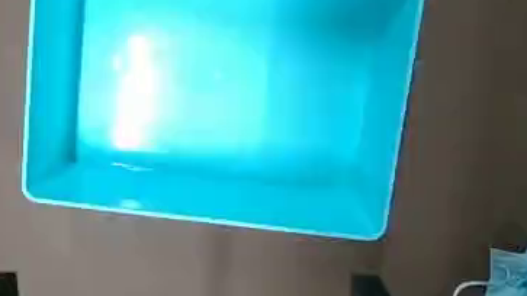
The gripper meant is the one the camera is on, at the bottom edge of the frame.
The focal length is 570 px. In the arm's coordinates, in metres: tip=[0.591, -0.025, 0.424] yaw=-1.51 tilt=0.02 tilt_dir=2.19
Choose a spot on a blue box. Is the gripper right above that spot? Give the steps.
Blue box: pixel (219, 79)
Going straight down, the gripper lands at: (223, 93)
Offset right in the image ≈ -0.003 m
Offset up in the image ≈ 0.015 m
Image right, in the arm's axes = (cos(yaw), sin(yaw)) = (cos(-1.51), sin(-1.51)) = (0.061, -0.998)
Image up, in the arm's axes = (-sin(yaw), cos(yaw)) = (0.998, 0.061)
Move = offset right × image right + offset up × image up = -0.003 × (0.061, -0.998) + 0.015 × (0.998, 0.061) = (0.015, 0.004) m
New position = tip + move = (0.591, -0.025) + (0.015, 0.004) = (0.606, -0.021) m
Distance to move = √(0.015² + 0.004²) = 0.016 m
Lined up (within 0.02 m)? 0.016 < 0.02, so yes
